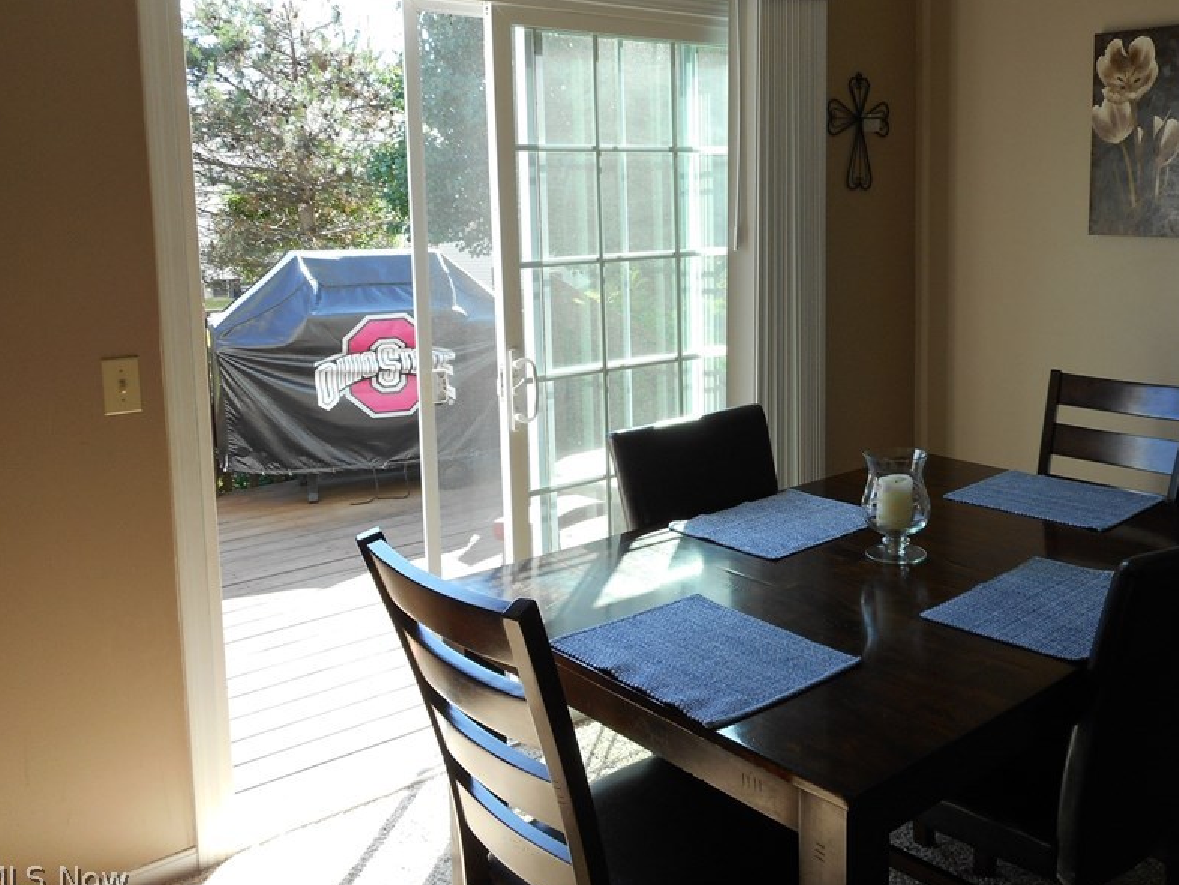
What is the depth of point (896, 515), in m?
2.217
